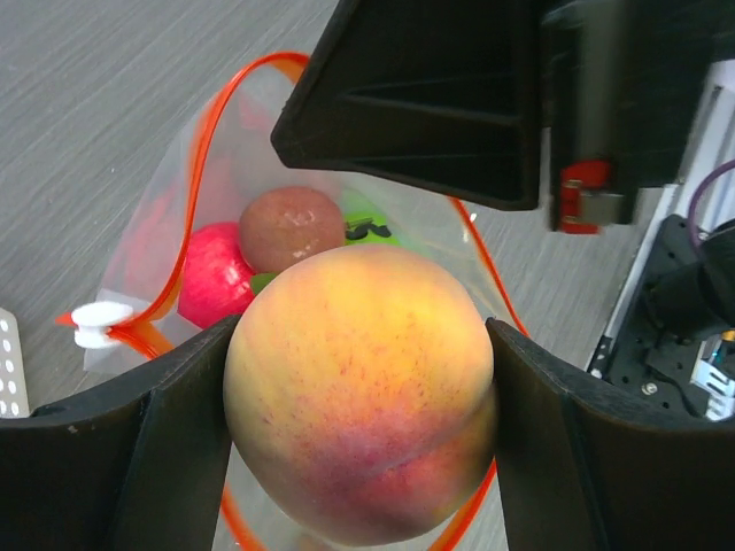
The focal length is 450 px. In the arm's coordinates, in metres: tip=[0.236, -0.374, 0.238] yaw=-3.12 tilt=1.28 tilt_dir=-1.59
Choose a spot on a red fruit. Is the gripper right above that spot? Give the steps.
Red fruit: at (215, 278)
Going straight down, the gripper lands at: (361, 328)
Offset right in the picture ≈ -0.079 m
Offset up in the picture ≈ 0.069 m
Picture right, in the arm's axes = (cos(yaw), sin(yaw)) = (cos(-3.12), sin(-3.12)) = (-1.000, -0.022)
Picture up, in the arm's axes = (-sin(yaw), cos(yaw)) = (0.022, -1.000)
Move = offset right × picture right + offset up × picture up = -0.079 × (-1.000, -0.022) + 0.069 × (0.022, -1.000) = (0.081, -0.067) m
New position = tip + move = (0.236, -0.374) + (0.081, -0.067) = (0.317, -0.441) m
Distance to move = √(0.081² + (-0.067)²) = 0.105 m
Lined up (within 0.02 m)? 0.105 ≥ 0.02, so no
